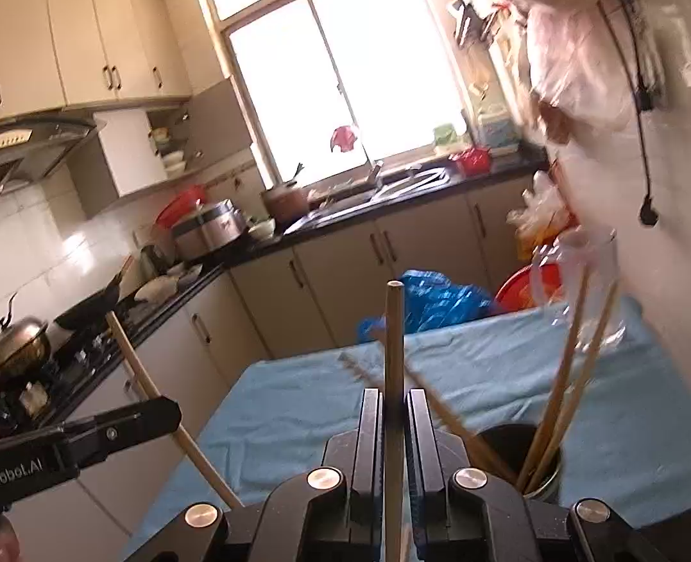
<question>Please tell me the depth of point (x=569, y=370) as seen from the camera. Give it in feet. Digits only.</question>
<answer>0.8</answer>
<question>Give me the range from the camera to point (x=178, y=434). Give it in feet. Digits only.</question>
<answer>0.5</answer>
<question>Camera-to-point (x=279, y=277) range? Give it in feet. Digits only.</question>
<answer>5.6</answer>
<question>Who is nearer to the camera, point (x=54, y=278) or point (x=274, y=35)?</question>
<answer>point (x=54, y=278)</answer>
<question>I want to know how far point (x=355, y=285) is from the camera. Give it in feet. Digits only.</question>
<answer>5.3</answer>
